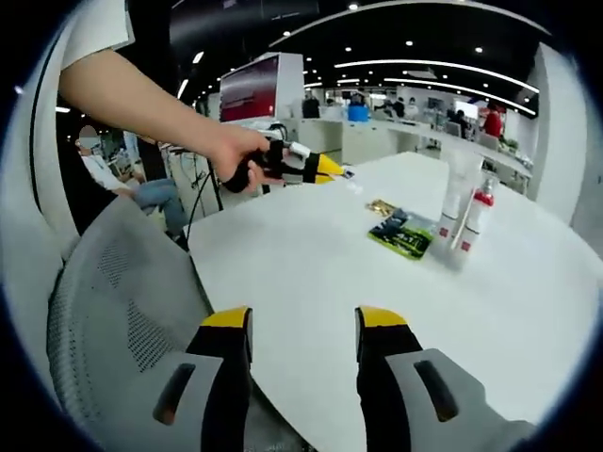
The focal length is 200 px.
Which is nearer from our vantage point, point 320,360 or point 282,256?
point 320,360

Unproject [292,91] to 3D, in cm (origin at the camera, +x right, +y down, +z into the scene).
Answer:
(-24.1, -292.7, 377.7)

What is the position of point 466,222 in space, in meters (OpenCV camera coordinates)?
(0.246, 0.001, 0.226)

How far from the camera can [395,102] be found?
4.416 metres

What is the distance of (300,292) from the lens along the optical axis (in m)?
0.264

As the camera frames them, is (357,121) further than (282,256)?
Yes

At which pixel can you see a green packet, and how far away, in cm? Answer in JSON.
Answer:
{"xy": [402, 234], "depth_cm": 34.9}

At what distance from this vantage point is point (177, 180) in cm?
148.9

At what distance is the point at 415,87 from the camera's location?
163.90 inches

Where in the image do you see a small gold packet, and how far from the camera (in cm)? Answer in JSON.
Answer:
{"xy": [381, 206], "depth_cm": 45.3}

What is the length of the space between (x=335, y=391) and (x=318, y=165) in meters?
0.312

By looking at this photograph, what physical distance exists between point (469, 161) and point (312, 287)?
12.34 inches

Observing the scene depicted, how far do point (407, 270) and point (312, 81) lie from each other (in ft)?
18.378

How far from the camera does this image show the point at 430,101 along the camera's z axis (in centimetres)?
387.7

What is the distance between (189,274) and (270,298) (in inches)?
6.25

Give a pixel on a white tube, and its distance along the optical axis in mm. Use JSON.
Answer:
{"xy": [454, 202], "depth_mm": 244}

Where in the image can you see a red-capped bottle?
(477, 218)

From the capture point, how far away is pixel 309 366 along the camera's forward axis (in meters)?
0.173

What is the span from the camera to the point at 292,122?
383.1cm

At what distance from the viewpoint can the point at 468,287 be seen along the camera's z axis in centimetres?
22.5

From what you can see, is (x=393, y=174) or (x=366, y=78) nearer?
(x=393, y=174)
